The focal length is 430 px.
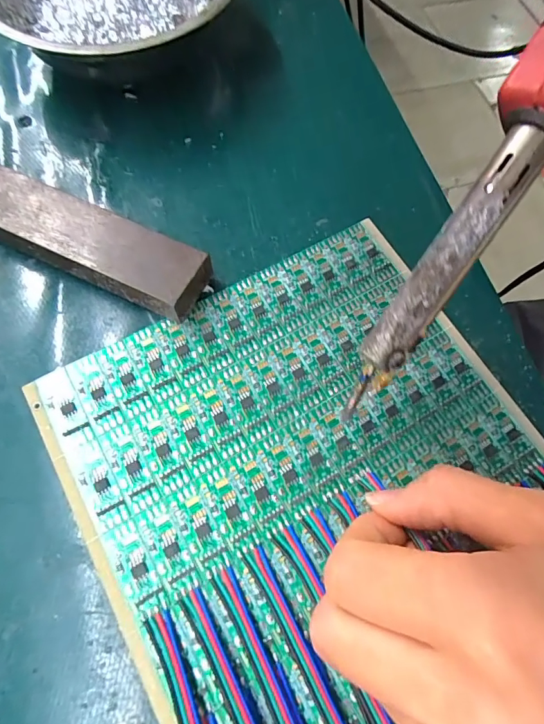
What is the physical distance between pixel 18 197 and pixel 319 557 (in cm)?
19.0

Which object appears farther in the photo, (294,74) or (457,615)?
(294,74)

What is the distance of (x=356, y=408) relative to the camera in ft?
0.564

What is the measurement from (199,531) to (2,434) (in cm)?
8.5

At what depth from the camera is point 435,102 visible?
4.237 feet

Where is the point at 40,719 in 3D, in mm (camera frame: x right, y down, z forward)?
(-71, 111, 143)

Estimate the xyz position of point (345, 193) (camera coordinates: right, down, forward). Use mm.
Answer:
(38, -86, 213)

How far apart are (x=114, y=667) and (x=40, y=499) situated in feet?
0.203

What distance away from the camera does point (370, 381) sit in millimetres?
175

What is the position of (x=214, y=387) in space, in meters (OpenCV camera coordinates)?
(-0.022, 0.010, 0.176)

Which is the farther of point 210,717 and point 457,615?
point 210,717

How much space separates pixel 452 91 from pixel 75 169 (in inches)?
58.60

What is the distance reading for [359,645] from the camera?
111 mm

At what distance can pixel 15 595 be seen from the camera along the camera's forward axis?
0.155m

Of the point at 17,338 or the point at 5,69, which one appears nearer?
the point at 17,338

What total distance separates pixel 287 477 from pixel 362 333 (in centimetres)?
6.8

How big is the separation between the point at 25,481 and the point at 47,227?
102mm

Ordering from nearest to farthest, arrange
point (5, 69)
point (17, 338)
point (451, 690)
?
point (451, 690) < point (17, 338) < point (5, 69)

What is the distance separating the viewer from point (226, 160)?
0.220m

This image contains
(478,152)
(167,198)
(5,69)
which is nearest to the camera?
(167,198)

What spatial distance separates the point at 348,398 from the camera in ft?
0.569

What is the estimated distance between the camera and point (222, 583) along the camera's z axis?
15.3 cm

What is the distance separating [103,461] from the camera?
0.165m
